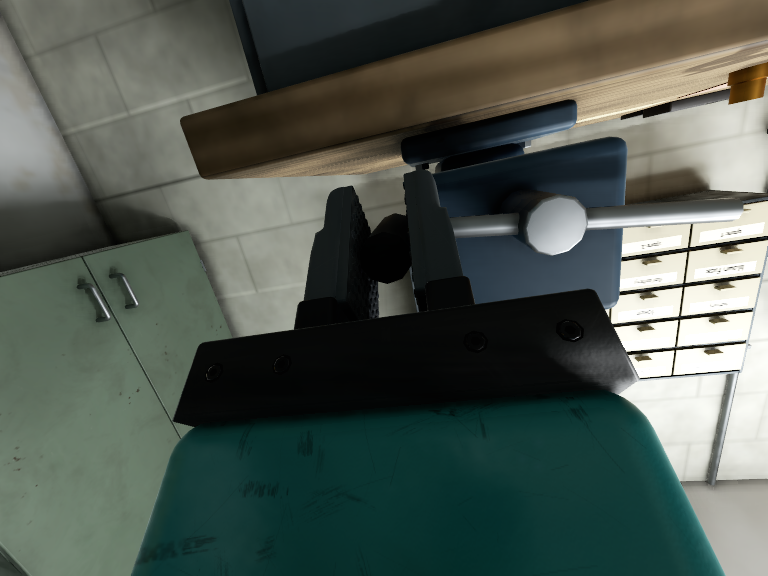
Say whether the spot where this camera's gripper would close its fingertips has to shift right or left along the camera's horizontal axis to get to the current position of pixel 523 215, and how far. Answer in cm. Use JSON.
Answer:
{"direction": "right", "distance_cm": 5.9}

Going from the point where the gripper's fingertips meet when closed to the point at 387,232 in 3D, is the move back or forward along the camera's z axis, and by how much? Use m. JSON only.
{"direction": "back", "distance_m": 0.028}

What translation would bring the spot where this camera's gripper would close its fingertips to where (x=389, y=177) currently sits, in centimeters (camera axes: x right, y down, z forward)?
(1.4, -28.9, 75.3)

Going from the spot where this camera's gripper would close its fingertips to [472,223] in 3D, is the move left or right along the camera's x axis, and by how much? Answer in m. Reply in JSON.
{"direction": "right", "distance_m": 0.038}

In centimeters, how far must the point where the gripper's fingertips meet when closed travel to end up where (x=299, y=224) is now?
89.0

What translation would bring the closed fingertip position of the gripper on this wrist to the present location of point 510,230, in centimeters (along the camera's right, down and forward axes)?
(5.6, 0.4, 1.1)

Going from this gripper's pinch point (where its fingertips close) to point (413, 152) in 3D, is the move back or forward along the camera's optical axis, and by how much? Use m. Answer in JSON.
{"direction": "forward", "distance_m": 0.111}

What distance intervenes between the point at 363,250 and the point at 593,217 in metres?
0.10

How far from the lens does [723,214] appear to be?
0.13 metres

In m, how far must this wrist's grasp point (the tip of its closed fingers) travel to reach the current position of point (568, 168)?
0.10

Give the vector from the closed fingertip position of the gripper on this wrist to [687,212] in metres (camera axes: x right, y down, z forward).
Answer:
(0.125, -0.002, 0.000)

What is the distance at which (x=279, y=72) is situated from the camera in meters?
0.26

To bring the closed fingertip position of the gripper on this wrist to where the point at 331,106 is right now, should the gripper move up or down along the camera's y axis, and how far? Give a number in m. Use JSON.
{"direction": "up", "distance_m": 0.093}

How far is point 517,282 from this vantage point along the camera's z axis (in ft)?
0.61

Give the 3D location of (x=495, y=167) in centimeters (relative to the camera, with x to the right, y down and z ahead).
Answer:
(6.0, -6.5, 16.6)

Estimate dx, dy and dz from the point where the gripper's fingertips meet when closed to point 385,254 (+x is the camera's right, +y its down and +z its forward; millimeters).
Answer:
(-2, 19, -28)

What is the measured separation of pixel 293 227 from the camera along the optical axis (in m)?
0.97

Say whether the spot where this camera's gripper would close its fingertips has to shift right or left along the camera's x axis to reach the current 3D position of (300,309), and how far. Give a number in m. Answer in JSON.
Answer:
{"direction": "left", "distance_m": 0.025}
